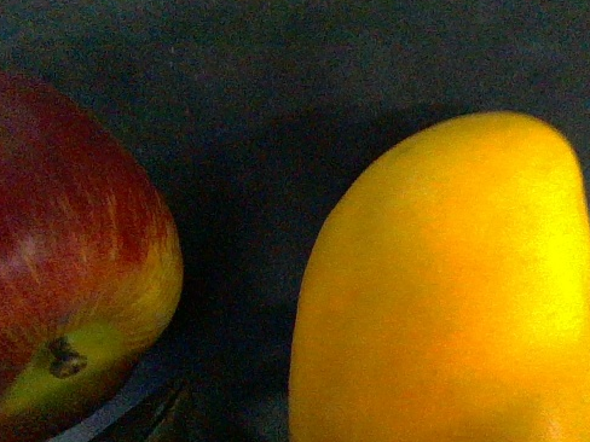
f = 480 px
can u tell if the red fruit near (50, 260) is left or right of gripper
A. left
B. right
A. left
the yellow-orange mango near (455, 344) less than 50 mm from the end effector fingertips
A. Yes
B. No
A. Yes
